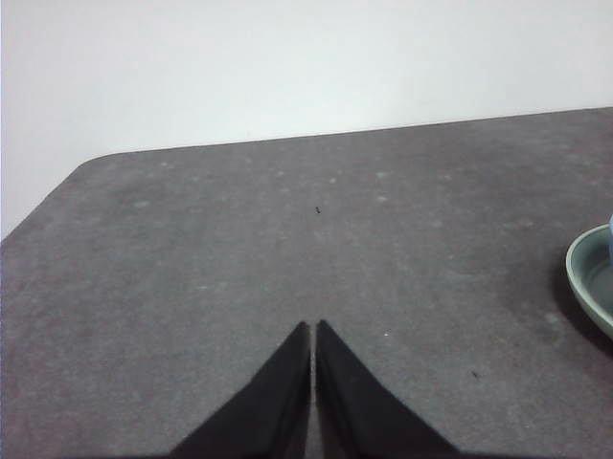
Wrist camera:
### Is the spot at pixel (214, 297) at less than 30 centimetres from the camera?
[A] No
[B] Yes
A

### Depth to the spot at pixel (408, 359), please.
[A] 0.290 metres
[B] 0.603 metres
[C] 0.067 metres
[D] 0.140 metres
A

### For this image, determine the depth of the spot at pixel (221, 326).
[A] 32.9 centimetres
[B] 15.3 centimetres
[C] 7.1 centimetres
A

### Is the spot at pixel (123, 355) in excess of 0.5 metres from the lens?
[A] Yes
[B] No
B

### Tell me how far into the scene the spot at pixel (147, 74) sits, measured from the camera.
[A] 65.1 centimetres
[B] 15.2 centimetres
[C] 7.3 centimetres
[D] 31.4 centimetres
A

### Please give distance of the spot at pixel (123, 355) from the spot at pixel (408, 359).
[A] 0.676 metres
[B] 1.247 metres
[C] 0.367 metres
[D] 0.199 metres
D

